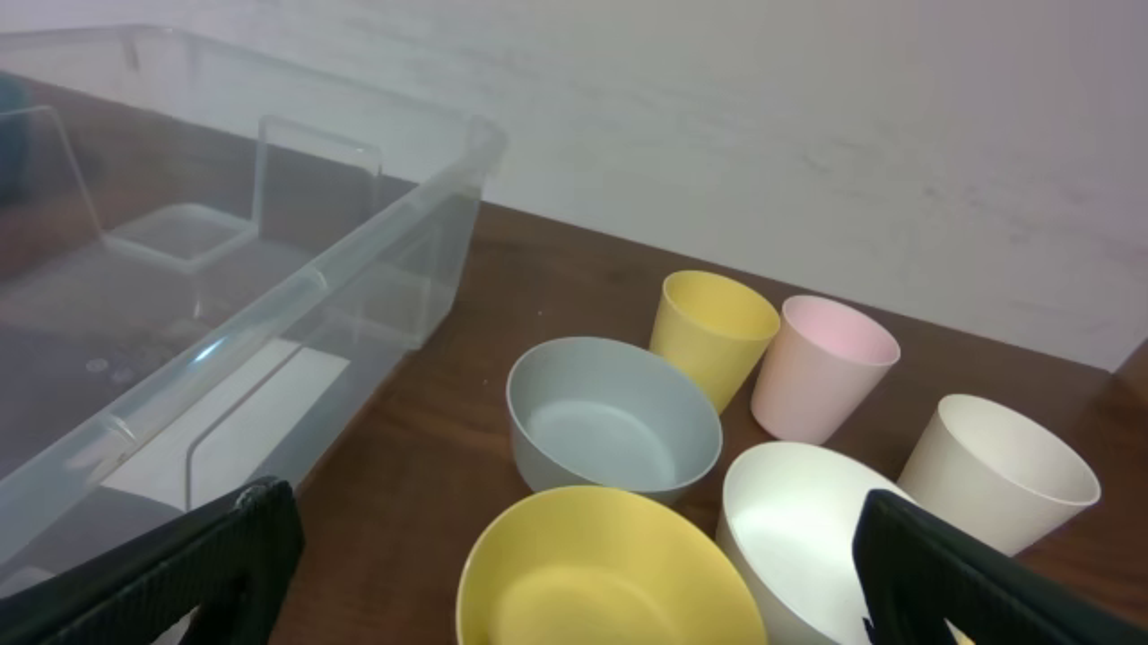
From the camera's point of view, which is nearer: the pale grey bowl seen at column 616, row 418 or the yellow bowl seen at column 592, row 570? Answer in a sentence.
Between the pale grey bowl seen at column 616, row 418 and the yellow bowl seen at column 592, row 570, the one more in the foreground is the yellow bowl.
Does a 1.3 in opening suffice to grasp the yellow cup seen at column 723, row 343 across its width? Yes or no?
no
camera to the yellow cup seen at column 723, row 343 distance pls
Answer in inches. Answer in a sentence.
The range from the camera to the yellow cup seen at column 723, row 343 is 13.3 in.
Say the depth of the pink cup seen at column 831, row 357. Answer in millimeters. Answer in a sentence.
The z-distance from the camera to the pink cup seen at column 831, row 357 is 344 mm.
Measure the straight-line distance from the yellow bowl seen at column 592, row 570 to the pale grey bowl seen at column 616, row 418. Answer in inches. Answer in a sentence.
Going straight from the yellow bowl seen at column 592, row 570 to the pale grey bowl seen at column 616, row 418 covers 4.5 in.
